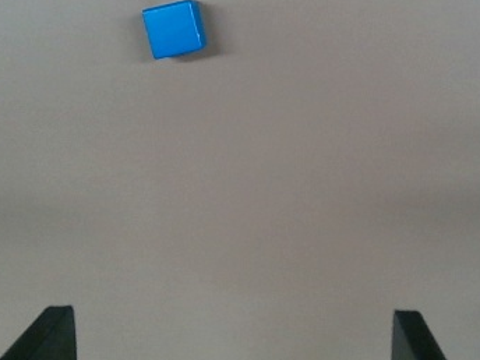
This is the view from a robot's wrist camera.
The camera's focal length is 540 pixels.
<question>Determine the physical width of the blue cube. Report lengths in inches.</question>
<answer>2.2 in</answer>
